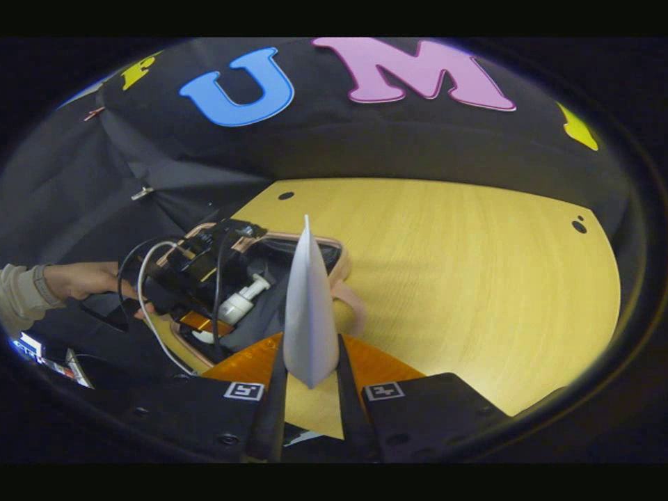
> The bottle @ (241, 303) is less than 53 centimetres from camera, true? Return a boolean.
True
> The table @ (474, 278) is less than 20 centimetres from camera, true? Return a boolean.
False
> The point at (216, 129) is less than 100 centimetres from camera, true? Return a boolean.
True
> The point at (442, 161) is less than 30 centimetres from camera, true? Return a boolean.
False
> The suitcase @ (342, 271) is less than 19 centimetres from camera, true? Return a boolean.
False
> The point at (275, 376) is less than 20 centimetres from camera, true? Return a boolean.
True
